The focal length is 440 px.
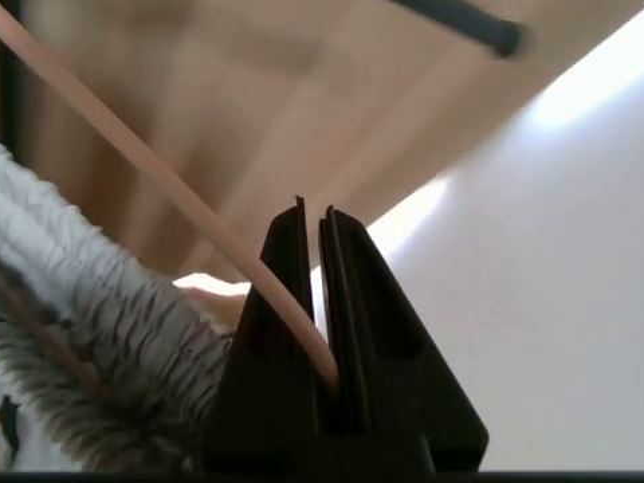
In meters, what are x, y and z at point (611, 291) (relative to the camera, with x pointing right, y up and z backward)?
(0.424, -0.074, -0.679)

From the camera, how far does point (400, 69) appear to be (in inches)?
27.68

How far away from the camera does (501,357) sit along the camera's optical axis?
808 mm

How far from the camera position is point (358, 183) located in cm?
100.2

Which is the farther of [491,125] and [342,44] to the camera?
[491,125]

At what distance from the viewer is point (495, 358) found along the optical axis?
2.681ft

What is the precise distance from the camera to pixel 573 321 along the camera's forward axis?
2.350ft

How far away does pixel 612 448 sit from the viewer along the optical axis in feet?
2.136

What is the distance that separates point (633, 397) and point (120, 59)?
32.27 inches

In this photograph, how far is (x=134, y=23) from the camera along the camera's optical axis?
478 mm

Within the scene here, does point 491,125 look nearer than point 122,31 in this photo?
No

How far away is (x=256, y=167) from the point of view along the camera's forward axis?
0.834 m

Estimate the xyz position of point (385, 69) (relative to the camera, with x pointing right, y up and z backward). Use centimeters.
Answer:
(9.9, 27.1, -69.5)

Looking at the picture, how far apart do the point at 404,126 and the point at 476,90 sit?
0.135 metres

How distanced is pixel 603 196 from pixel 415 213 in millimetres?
390

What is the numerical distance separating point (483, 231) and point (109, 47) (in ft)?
2.332

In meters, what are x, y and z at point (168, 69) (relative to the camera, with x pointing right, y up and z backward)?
(-0.202, 0.227, -0.557)

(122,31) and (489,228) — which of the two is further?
(489,228)

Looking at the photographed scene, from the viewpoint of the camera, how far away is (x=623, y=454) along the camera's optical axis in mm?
640

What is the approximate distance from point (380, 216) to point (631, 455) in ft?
2.214

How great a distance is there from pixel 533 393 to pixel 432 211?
409 mm
